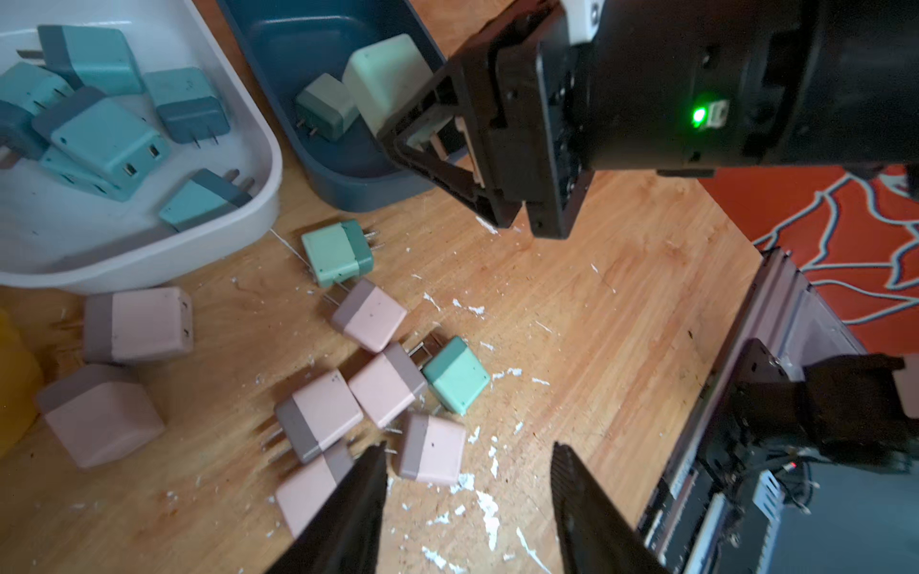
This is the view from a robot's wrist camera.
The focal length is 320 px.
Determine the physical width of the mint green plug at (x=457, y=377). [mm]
45
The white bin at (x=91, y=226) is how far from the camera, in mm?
226
